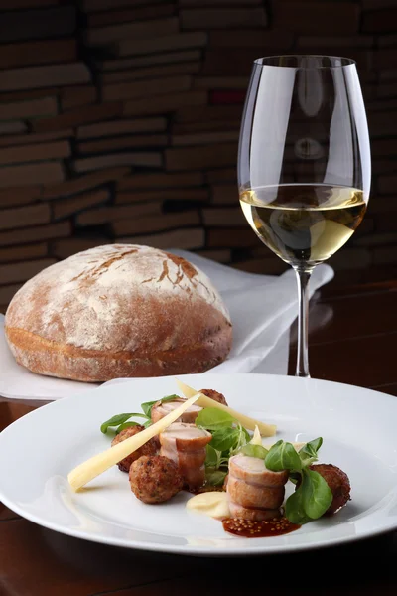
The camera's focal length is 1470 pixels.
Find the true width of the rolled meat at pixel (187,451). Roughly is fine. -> 35 mm
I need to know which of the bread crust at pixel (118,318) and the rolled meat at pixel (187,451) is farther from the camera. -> the bread crust
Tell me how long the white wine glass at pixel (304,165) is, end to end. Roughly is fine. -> 235 mm
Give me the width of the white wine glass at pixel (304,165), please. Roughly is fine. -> 98 mm
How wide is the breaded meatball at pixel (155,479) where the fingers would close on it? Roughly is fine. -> 35 mm
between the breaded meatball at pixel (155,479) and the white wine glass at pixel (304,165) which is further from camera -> the white wine glass
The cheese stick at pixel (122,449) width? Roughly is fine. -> 10 mm
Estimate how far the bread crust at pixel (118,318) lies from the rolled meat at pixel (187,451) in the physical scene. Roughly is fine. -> 340 mm
